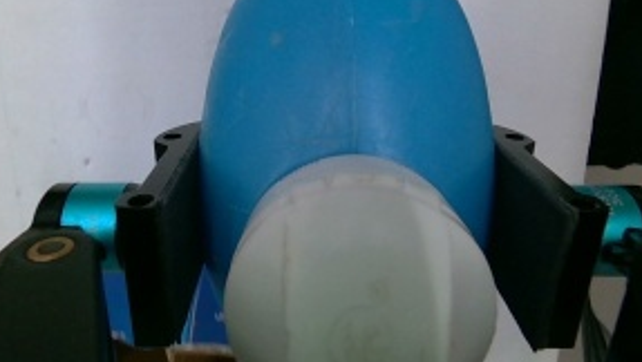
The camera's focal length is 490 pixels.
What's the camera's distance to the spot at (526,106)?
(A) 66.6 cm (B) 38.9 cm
(B) 38.9 cm
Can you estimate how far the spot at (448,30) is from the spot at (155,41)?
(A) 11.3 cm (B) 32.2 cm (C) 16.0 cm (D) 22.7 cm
(B) 32.2 cm
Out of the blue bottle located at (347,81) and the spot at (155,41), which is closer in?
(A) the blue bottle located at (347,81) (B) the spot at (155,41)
(A) the blue bottle located at (347,81)
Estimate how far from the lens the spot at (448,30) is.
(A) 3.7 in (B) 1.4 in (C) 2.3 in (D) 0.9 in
(A) 3.7 in
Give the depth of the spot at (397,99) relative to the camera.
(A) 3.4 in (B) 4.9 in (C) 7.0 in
(A) 3.4 in
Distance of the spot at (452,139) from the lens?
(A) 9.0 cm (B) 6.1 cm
(A) 9.0 cm
